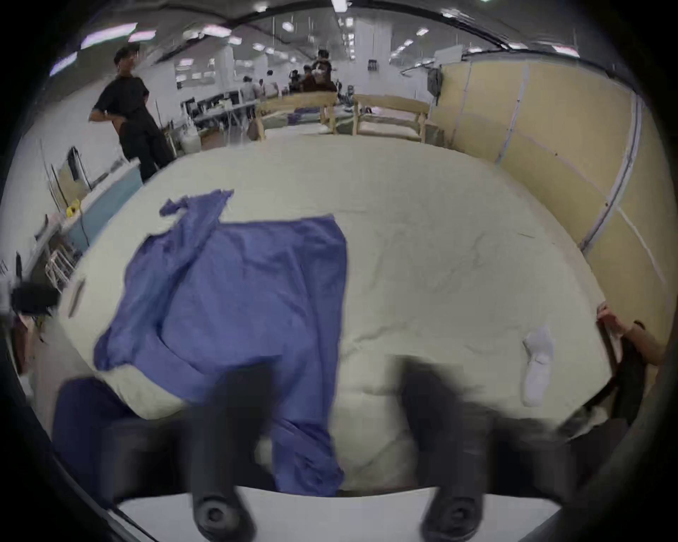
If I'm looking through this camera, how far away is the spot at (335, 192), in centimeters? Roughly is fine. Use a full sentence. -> The estimated depth of the spot at (335, 192) from the camera is 46 cm.
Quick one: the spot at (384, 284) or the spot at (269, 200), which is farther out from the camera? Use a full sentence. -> Of the spot at (269, 200) and the spot at (384, 284), the one with the larger depth is the spot at (269, 200).
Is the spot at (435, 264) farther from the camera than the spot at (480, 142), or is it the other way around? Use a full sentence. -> Measured from the camera, the farther of the spot at (435, 264) and the spot at (480, 142) is the spot at (480, 142).
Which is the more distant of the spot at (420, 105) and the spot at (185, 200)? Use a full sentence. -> Of the spot at (420, 105) and the spot at (185, 200), the one with the larger depth is the spot at (420, 105).
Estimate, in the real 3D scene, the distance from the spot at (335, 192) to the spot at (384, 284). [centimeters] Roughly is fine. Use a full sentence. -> The actual distance between the spot at (335, 192) and the spot at (384, 284) is close to 28 cm.
